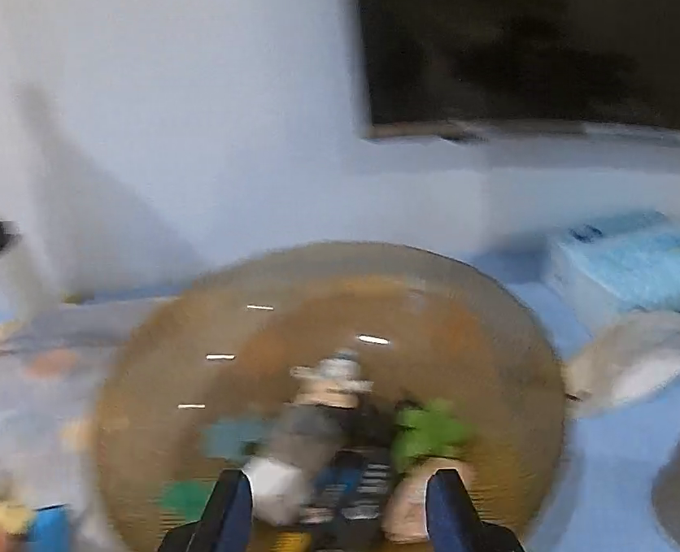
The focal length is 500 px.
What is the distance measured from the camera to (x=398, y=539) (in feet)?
0.814

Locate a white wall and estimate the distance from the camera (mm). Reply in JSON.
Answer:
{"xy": [126, 23], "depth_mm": 349}

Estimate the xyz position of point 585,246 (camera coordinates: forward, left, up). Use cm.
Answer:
(38.2, -20.3, 3.0)

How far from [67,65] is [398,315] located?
0.352 meters

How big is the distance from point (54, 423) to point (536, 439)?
36.3 cm

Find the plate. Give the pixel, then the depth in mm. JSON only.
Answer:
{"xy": [184, 348], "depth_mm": 333}

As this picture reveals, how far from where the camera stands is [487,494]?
252 mm

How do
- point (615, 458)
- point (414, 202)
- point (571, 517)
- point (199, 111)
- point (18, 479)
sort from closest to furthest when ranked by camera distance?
point (571, 517)
point (615, 458)
point (18, 479)
point (199, 111)
point (414, 202)

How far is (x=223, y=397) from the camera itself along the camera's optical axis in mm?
336

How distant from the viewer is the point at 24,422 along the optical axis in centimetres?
34.9

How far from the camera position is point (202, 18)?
0.352 m

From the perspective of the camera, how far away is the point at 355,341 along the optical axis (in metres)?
0.351

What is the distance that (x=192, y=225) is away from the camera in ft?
1.515

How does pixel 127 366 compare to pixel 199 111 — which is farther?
pixel 199 111

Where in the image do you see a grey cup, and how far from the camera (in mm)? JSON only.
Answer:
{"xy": [304, 433], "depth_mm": 286}

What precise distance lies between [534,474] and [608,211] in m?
0.320

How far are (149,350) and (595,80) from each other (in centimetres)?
34.3

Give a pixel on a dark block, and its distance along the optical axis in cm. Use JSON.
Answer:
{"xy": [352, 503], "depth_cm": 25.8}

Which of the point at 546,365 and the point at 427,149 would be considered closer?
the point at 546,365

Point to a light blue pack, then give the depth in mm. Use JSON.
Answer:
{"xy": [629, 262], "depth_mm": 365}

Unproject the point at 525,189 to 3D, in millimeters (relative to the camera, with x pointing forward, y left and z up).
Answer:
(437, -169, 83)

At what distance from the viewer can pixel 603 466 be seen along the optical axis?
0.274 meters
